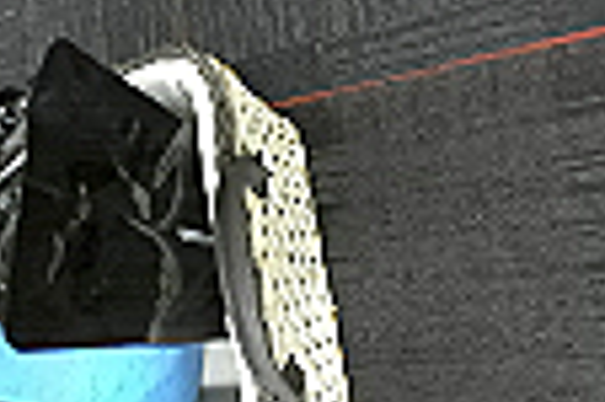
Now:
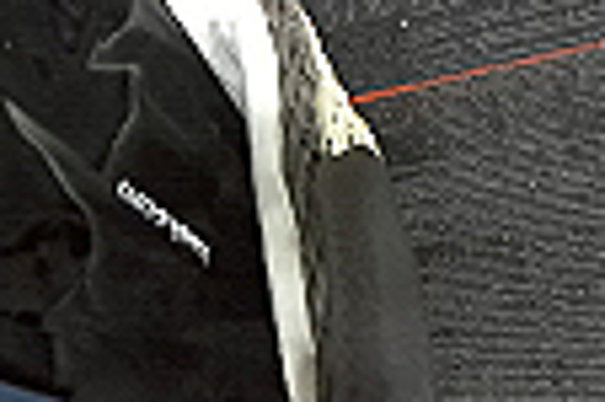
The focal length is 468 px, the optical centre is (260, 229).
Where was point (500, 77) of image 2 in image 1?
[378, 89]
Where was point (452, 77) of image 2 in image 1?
[348, 88]
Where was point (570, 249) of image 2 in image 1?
[417, 202]
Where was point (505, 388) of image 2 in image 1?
[377, 291]
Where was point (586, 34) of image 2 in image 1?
[430, 61]
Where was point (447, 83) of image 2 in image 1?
[344, 92]
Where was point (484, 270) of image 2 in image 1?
[365, 217]
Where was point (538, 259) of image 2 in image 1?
[398, 210]
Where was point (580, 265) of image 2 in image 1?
[421, 212]
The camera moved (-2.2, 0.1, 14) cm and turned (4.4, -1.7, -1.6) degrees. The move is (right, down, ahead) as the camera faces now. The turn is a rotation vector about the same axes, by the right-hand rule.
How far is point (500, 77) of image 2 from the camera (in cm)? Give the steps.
Match in image 1: (378, 89)
Lens distortion: small
Corrected for the turn = (378, 89) rotated by (-4.4, 1.7, 1.6) degrees = (394, 130)
Disparity in x = 394 - 500 = -106 px
Pixels from centre = 394 - 260 = 134 px
Depth = (focal length * move right - pixels from centre * move ahead) / disparity = (468 * (-2.2) - 134 * 14) / (-106) = (-1029.6 - 1876) / (-106) = -2905.6 / (-106) = 27.4 cm
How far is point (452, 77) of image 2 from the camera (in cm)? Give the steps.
Match in image 1: (348, 88)
Lens distortion: small
Corrected for the turn = (348, 88) rotated by (-4.4, 1.7, 1.6) degrees = (364, 128)
Disparity in x = 364 - 452 = -88 px
Pixels from centre = 364 - 260 = 104 px
Depth = (focal length * move right - pixels from centre * move ahead) / disparity = (468 * (-2.2) - 104 * 14) / (-88) = (-1029.6 - 1456) / (-88) = -2485.6 / (-88) = 28.2 cm
